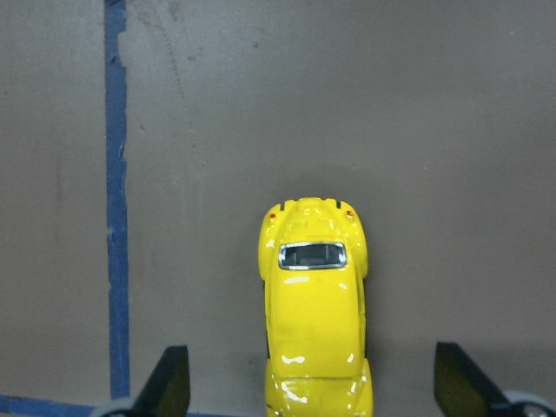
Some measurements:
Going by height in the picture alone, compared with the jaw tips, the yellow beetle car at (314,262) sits higher.
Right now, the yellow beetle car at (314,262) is 3.7 centimetres from the gripper tips.
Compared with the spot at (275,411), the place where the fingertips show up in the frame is higher.
